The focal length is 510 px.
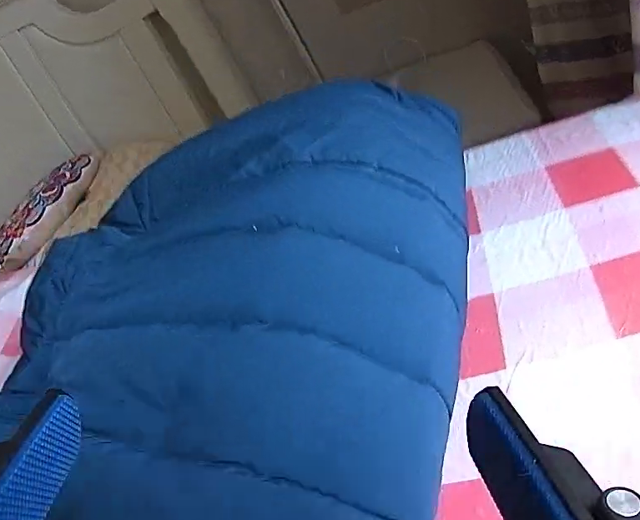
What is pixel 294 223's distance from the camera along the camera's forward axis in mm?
209

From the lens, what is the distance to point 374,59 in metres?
1.05

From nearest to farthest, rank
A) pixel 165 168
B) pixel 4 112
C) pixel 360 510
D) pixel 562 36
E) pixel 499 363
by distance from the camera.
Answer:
1. pixel 360 510
2. pixel 499 363
3. pixel 165 168
4. pixel 562 36
5. pixel 4 112

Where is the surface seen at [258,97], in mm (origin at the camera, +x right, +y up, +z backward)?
(-137, 371, -1128)

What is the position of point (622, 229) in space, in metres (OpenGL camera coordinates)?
(0.176, 0.017, -0.262)

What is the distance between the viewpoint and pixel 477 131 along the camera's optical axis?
2.365 ft

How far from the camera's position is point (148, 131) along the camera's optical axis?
117.4 cm

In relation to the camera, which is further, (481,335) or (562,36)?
(562,36)

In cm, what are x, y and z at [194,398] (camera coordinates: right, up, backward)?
(-3.8, -4.2, -15.0)

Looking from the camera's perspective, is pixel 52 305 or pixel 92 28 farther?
pixel 92 28

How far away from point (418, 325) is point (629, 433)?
10.5cm

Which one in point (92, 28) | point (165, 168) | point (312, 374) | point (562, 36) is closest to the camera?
point (312, 374)

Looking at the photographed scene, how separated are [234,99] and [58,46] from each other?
46.5 centimetres

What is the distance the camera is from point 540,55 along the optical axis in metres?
0.69

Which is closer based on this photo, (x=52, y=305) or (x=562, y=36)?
(x=52, y=305)

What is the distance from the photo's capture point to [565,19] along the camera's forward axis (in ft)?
2.07

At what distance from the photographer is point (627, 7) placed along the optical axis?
0.60m

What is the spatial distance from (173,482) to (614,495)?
0.11 m

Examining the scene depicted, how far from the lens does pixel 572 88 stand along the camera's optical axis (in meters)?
0.68

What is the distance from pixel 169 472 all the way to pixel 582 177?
0.30 metres

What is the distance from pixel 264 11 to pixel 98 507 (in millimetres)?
1068

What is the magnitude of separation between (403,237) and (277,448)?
0.11 metres

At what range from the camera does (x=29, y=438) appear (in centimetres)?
8.2
